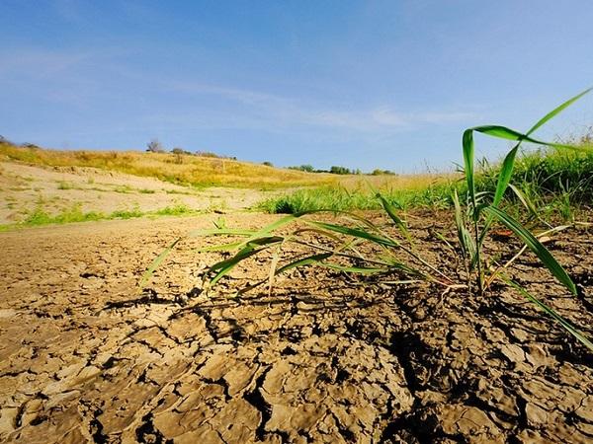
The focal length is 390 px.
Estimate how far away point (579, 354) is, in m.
0.390
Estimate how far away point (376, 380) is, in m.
0.392
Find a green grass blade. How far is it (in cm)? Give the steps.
Pixel: (514, 135)
Edges: (466, 129), (576, 148)
Apparent span = √((576 − 466)² + (148 − 129)²) = 112 px
Real span ≈ 11.0 cm
Distance = focal length × real span ÷ apparent span = 390 × 11.0 ÷ 112 = 38.3 cm
